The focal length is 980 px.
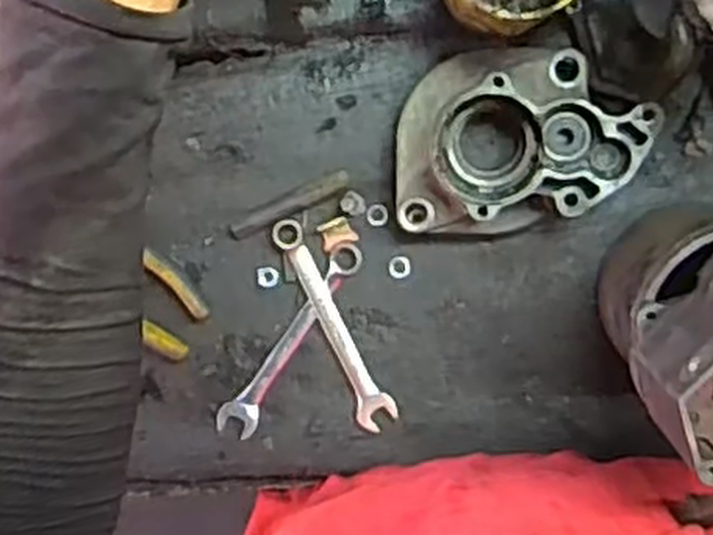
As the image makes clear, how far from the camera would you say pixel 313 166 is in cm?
61.5

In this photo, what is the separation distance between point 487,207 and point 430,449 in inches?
6.67

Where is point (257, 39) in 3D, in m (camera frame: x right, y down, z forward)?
(-0.062, -0.143, 0.613)

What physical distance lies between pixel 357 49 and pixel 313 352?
19.5 cm

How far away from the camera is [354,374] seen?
2.069 feet

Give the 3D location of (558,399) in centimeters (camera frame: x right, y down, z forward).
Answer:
(12.8, 8.4, 62.2)

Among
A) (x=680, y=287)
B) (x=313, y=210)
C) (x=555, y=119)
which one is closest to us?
(x=680, y=287)

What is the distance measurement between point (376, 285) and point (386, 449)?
106mm

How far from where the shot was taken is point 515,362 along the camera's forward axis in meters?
0.626

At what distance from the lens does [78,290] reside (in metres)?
0.327

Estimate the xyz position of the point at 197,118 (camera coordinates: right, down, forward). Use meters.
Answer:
(-0.101, -0.095, 0.618)

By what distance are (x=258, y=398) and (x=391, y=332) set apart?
98 mm

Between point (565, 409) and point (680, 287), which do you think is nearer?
point (680, 287)

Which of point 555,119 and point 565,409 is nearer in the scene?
point 555,119

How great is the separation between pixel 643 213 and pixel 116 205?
37.1cm

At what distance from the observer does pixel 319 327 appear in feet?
2.069

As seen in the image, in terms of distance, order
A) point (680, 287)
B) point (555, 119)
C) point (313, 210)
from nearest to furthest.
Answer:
1. point (680, 287)
2. point (555, 119)
3. point (313, 210)

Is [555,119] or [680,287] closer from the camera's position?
[680,287]

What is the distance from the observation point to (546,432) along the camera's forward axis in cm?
62.3

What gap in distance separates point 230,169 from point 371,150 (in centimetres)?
9.1

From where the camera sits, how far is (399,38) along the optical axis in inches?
23.65

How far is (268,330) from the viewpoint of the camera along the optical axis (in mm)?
636

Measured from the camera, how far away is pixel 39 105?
302mm
